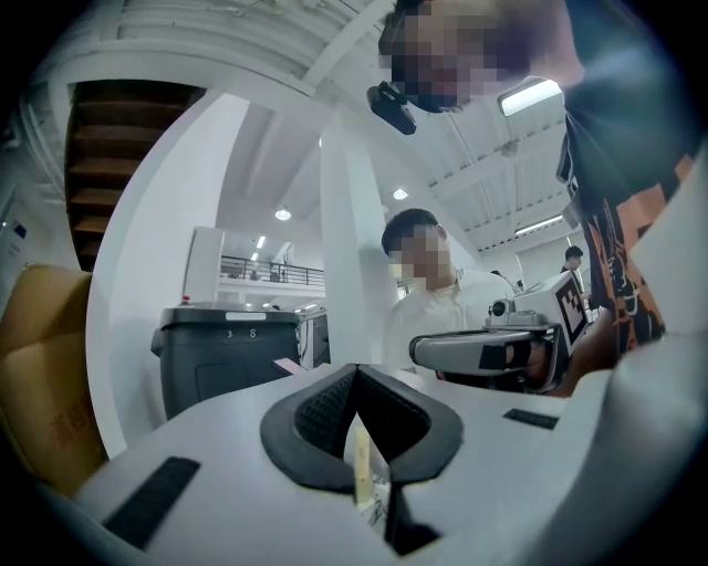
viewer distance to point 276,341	59 cm
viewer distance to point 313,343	100 cm
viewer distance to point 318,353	94 cm
